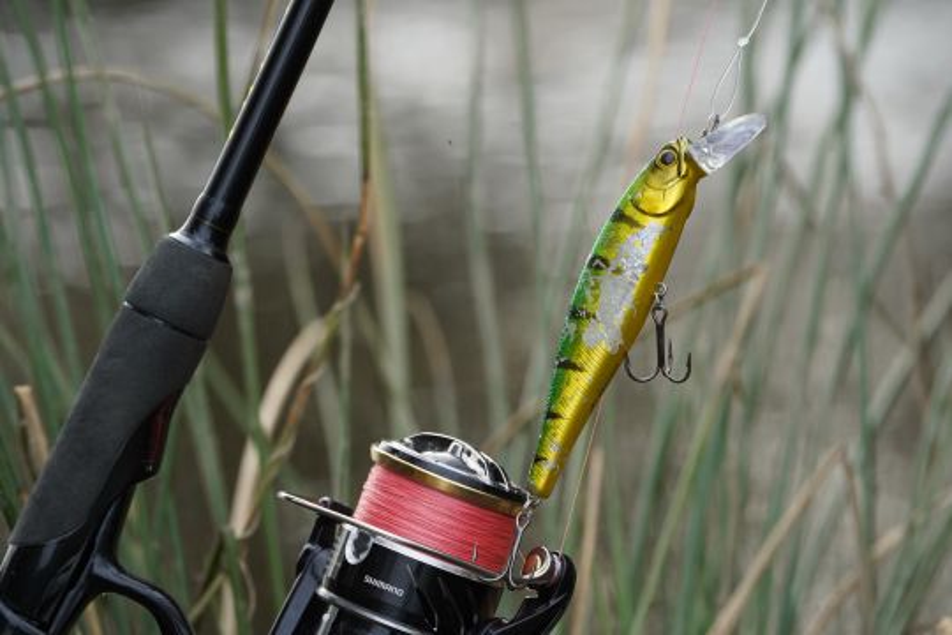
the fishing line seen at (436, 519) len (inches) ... 1.7
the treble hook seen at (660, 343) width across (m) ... 0.017
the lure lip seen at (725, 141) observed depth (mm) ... 604
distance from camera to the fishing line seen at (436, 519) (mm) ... 639
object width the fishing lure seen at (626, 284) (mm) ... 20
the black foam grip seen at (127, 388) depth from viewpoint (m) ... 0.635
